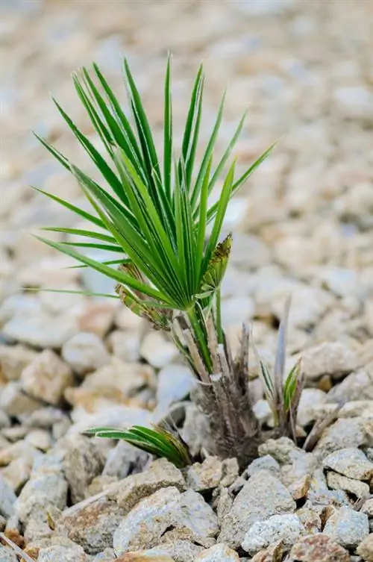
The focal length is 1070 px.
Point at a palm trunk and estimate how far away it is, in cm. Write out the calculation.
Pixel: (223, 390)
Endpoints: (193, 316), (244, 466)
Size in pixels = √((244 − 193)² + (466 − 316)²) = 158 px
Physical size ≈ 16.4 cm
Depth = focal length × physical size ÷ size in pixels = 1070 × 16.4 ÷ 158 = 111.1 cm
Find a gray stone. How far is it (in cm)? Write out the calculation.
Pixel: (164, 519)
Endpoints: (114, 534), (210, 507)
Size in pixels = √((210 − 114)² + (534 − 507)²) = 100 px
Physical size ≈ 9.7 cm
Depth = focal length × physical size ÷ size in pixels = 1070 × 9.7 ÷ 100 = 103.8 cm
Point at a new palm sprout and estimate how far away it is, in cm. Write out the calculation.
Pixel: (165, 237)
Endpoints: (96, 67), (242, 461)
Size in pixels = √((242 − 96)² + (461 − 67)²) = 420 px
Physical size ≈ 40.7 cm
Depth = focal length × physical size ÷ size in pixels = 1070 × 40.7 ÷ 420 = 103.7 cm
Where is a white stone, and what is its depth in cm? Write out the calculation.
Pixel: (47, 378)
Endpoints: (46, 349), (48, 403)
Size in pixels = √((48 − 46)² + (403 − 349)²) = 54 px
Physical size ≈ 6.8 cm
Depth = focal length × physical size ÷ size in pixels = 1070 × 6.8 ÷ 54 = 134.7 cm
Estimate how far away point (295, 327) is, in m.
1.396
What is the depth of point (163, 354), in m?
1.382
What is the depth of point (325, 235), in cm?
157.7
